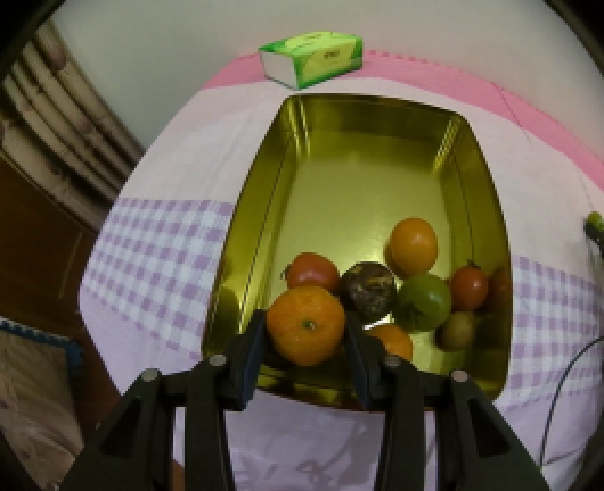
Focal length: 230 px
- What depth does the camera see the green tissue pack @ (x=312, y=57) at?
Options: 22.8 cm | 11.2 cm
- 22.8 cm
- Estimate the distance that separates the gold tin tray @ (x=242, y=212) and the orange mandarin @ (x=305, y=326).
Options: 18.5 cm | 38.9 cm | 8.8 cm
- 8.8 cm
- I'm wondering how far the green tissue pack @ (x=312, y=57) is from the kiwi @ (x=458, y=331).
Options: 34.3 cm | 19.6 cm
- 34.3 cm
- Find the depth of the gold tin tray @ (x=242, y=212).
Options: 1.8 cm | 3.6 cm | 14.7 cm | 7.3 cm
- 14.7 cm
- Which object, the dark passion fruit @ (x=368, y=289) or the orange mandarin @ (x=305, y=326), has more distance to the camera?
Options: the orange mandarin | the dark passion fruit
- the dark passion fruit
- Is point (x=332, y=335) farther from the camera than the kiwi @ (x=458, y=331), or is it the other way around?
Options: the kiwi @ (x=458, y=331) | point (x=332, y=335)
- the kiwi @ (x=458, y=331)
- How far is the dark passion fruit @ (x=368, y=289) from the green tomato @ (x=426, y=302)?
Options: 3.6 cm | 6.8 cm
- 3.6 cm
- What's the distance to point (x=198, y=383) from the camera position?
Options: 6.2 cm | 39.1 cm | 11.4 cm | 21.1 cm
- 6.2 cm
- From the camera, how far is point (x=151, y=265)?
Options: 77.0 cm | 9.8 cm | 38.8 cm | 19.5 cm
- 19.5 cm
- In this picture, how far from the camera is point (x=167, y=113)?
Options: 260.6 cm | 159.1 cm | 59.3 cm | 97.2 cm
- 59.3 cm
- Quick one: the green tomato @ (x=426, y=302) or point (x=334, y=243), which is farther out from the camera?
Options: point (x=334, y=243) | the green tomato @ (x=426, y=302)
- point (x=334, y=243)
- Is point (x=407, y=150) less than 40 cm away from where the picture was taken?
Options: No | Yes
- Yes
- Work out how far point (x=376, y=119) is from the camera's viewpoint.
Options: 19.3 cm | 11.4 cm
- 19.3 cm
